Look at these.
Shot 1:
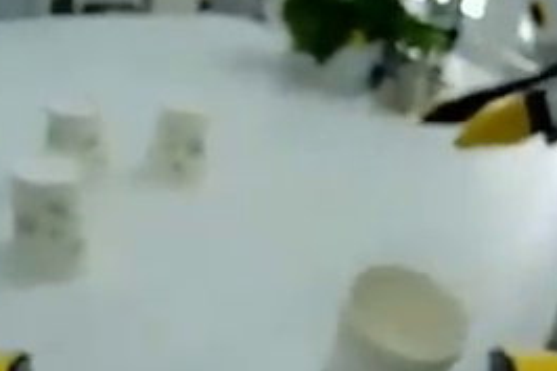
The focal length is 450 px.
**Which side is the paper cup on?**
Left.

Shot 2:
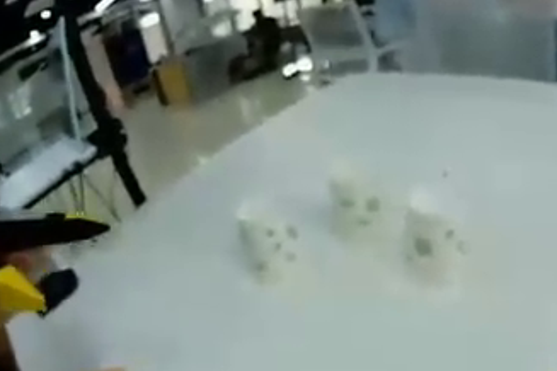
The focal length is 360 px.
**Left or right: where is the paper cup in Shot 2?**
Right.

